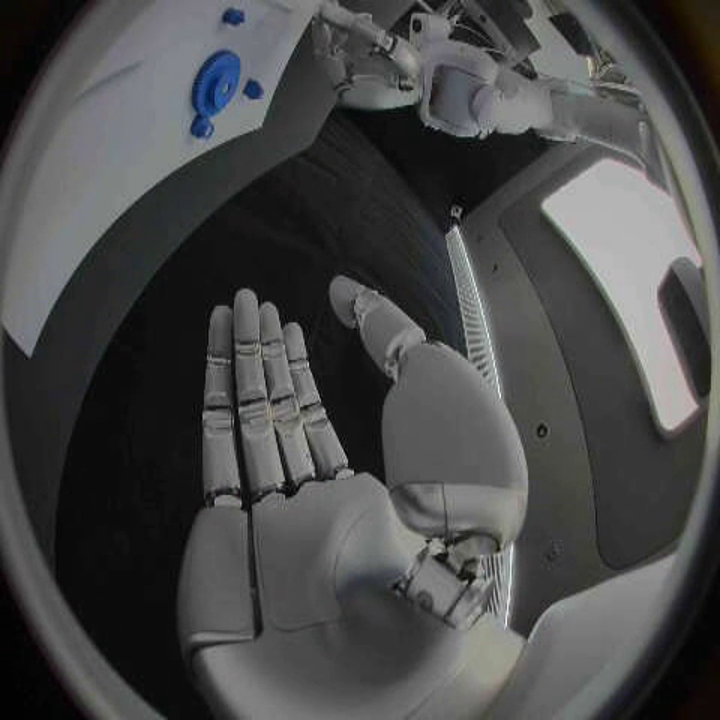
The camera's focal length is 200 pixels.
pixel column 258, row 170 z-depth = 35.1 cm
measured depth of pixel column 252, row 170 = 32.4 cm
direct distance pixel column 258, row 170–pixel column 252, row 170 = 3.5 cm
